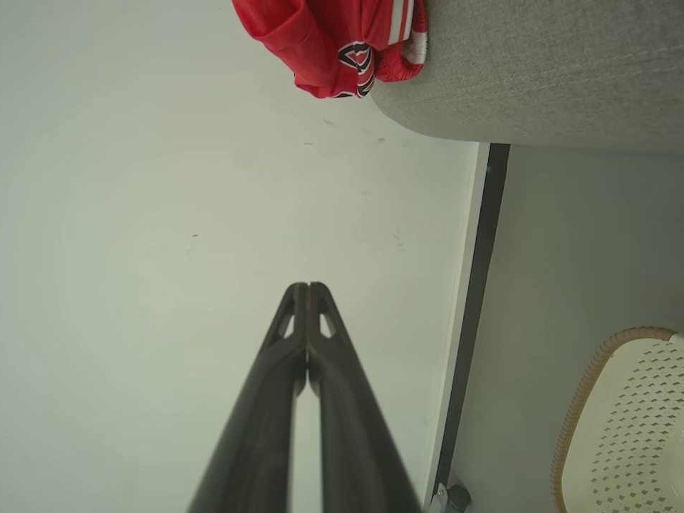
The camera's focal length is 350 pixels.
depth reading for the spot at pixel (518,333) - 0.676 m
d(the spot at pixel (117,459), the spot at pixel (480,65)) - 1.036 m
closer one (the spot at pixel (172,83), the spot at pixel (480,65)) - The spot at pixel (480,65)
